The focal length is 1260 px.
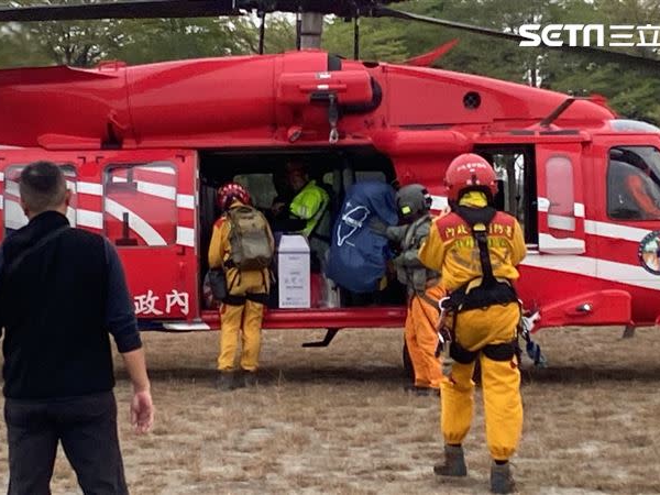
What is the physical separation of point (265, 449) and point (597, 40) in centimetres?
2162

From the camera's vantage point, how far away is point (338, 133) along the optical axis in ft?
34.7

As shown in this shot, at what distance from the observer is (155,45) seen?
25.7 metres

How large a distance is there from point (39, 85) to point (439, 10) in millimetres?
22068

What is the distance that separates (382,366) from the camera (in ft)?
40.8

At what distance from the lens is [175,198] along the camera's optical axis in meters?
10.7

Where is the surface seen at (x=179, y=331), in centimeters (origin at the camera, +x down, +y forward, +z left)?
(72, 1084, 129)

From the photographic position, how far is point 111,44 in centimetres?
2656

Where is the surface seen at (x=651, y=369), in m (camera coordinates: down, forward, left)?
(1.14, 11.82, -3.01)

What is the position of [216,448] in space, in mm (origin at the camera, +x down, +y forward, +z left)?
(1267, 7976, 719)

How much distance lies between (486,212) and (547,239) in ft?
12.6

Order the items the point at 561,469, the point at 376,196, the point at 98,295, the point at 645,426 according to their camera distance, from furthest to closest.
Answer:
the point at 376,196 > the point at 645,426 > the point at 561,469 > the point at 98,295

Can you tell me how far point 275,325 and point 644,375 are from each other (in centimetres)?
334

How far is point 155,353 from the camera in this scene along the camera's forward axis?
45.8 ft

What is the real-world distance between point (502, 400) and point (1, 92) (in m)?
6.02

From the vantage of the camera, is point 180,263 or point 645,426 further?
point 180,263

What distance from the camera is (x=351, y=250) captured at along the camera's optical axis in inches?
414

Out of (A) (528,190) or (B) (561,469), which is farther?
(A) (528,190)

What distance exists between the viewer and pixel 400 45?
28.9 m

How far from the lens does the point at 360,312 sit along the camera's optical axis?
424 inches

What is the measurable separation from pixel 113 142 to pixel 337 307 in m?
2.39

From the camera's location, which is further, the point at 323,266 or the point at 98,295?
the point at 323,266

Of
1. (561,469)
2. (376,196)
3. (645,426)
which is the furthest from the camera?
(376,196)
